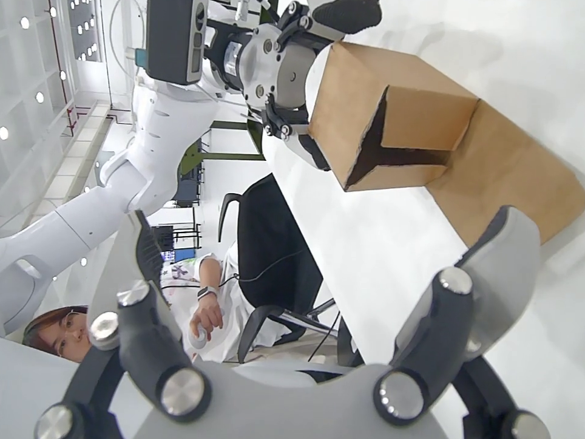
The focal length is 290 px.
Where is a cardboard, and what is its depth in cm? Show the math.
Location: (389, 121)
Opposite edges: (318, 95), (581, 213)
Size in pixels = sqrt((581 - 318)^2 + (213 - 95)^2) = 288 px
True size ≈ 18.9 cm
Depth = focal length * true size / size in pixels = 290 * 18.9 / 288 = 19.0 cm
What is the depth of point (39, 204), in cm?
423.7
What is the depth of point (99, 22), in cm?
441.6
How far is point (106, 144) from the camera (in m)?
4.943
